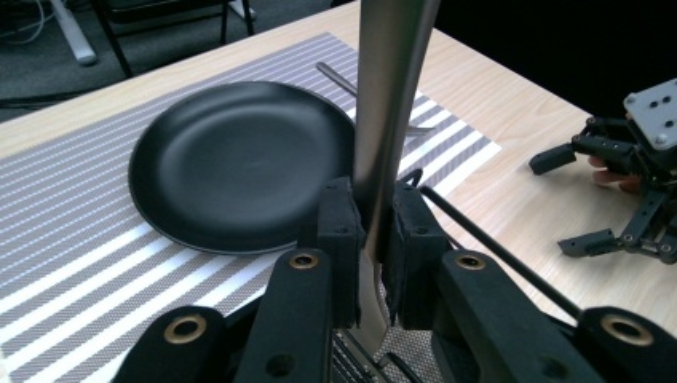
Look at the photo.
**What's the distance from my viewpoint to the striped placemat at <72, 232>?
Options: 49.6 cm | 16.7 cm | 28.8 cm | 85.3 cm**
28.8 cm

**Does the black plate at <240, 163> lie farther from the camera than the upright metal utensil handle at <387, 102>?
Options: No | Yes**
Yes

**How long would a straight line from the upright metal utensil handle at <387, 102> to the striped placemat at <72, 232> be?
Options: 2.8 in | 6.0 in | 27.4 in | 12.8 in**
12.8 in

